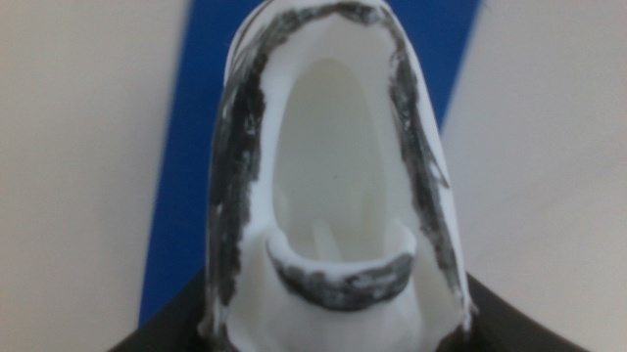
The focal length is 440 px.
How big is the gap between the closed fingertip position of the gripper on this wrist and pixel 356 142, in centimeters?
4.5

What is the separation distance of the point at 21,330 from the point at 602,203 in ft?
0.803

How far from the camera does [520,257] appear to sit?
0.174m

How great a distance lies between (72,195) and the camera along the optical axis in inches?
7.56

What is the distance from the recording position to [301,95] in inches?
5.28

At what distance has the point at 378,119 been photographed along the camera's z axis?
13.1cm

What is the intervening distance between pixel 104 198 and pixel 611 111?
8.03 inches

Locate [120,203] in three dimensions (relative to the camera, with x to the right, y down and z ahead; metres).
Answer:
(-0.082, 0.012, 0.190)

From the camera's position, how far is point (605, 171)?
0.548ft

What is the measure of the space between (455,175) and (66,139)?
0.164 m

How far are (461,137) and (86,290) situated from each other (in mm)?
167

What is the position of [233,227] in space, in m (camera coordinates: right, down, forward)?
(-0.014, 0.009, 0.079)

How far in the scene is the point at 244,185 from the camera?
3.23 inches

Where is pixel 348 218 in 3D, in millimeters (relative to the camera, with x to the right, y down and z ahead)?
(11, 13, 136)

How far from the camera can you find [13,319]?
19.3 cm

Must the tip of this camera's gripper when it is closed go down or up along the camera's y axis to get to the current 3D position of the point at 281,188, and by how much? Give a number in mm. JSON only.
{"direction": "up", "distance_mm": 27}

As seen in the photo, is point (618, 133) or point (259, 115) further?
point (618, 133)

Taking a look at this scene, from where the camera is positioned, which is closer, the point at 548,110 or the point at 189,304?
the point at 189,304

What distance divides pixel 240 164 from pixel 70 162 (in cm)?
14.3

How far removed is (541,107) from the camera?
0.166 metres

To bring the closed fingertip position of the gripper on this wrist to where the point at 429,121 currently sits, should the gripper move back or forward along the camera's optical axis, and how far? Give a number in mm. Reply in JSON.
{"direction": "forward", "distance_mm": 50}

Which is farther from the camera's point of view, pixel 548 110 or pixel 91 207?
pixel 91 207

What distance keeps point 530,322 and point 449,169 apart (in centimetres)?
9.6

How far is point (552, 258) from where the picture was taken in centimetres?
17.3

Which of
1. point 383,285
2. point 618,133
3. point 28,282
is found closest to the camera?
point 383,285

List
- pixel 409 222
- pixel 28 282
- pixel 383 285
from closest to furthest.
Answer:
pixel 383 285 < pixel 409 222 < pixel 28 282

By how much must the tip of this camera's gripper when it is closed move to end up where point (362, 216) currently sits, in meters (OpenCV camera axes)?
(0.011, -0.019, 0.013)
